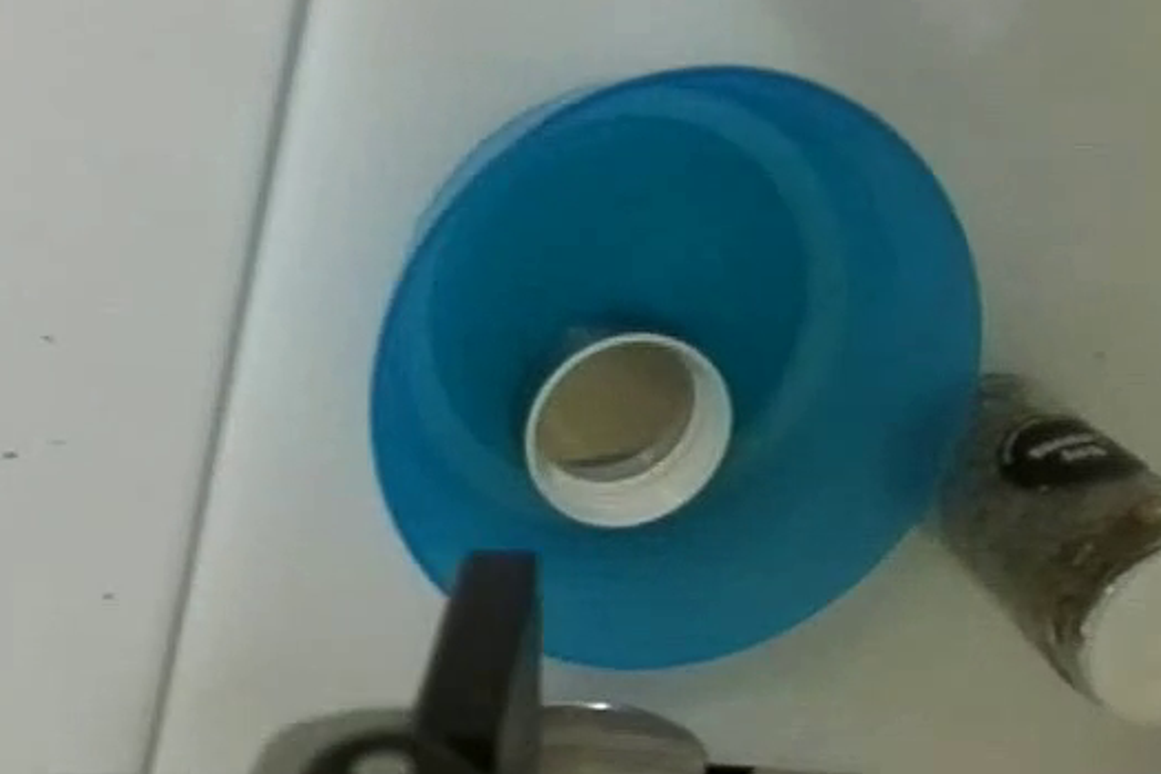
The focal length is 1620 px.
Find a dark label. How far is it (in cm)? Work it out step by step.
Pixel: (1058, 454)
Edge pixels: (997, 459), (1120, 445)
Apparent span = sqrt((1120 - 997)**2 + (459 - 445)**2) = 124 px
Real span ~ 2.5 cm
Depth = focal length * real span / apparent span = 1620 * 2.5 / 124 = 32.7 cm
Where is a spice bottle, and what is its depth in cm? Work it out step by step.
Pixel: (1117, 569)
Edge pixels: (1029, 638), (1157, 474)
Apparent span = sqrt((1157 - 1029)**2 + (638 - 474)**2) = 208 px
Real span ~ 4.1 cm
Depth = focal length * real span / apparent span = 1620 * 4.1 / 208 = 31.9 cm
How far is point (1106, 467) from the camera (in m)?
0.329
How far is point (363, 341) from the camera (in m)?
0.331
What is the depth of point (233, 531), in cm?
33.8
